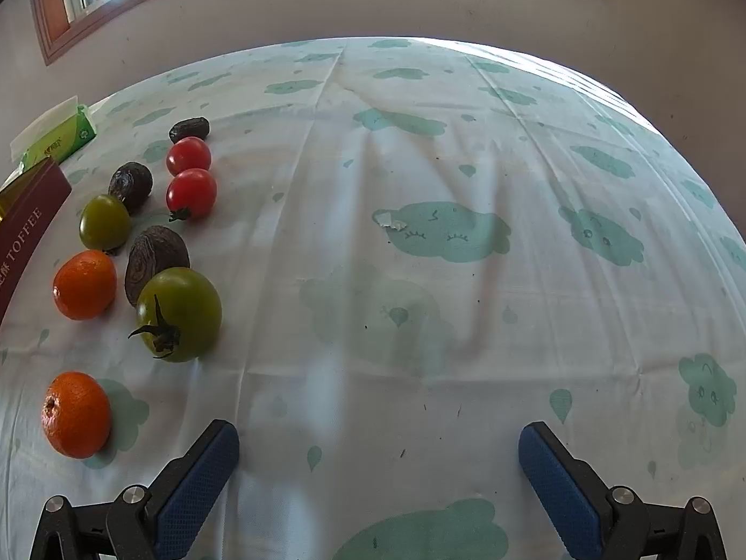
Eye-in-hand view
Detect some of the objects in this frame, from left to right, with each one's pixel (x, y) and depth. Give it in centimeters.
1. green tomato: [178, 310]; 10.2 cm
2. red tomato: [191, 152]; 17.1 cm
3. red tomato: [192, 193]; 15.1 cm

